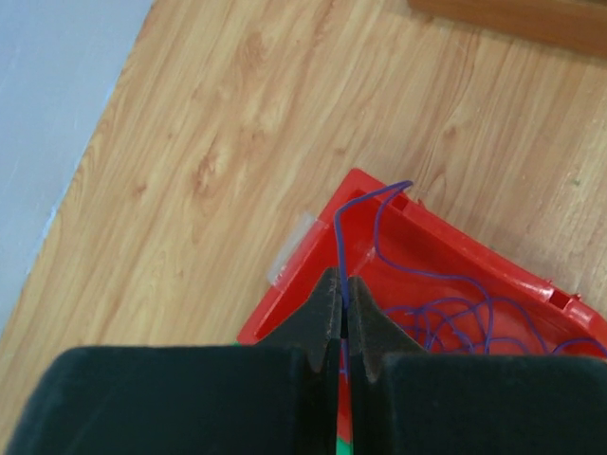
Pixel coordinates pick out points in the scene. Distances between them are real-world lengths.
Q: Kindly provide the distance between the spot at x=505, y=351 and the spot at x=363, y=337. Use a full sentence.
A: The distance separating the spot at x=505, y=351 and the spot at x=363, y=337 is roughly 20.1 centimeters.
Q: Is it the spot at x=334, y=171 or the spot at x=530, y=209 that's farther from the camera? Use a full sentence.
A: Between the spot at x=530, y=209 and the spot at x=334, y=171, the one that lies farther from the camera is the spot at x=334, y=171.
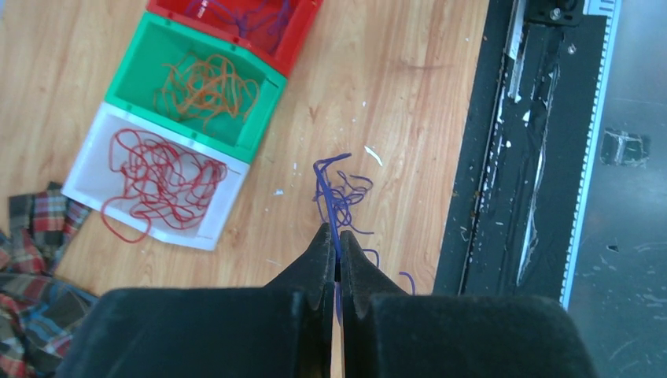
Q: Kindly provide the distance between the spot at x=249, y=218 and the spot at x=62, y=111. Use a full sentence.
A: The distance separating the spot at x=249, y=218 and the spot at x=62, y=111 is roughly 32.3 centimeters.
